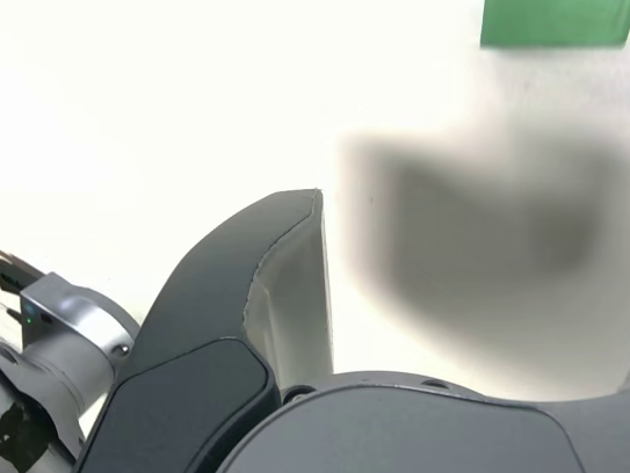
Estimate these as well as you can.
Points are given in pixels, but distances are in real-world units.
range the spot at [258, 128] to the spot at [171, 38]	0.06 meters.
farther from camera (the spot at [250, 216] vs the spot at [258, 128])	The spot at [258, 128].
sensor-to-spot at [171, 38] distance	0.22 meters.
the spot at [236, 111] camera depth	0.23 meters.
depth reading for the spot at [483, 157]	0.19 meters.
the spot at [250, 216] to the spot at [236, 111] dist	0.14 meters.
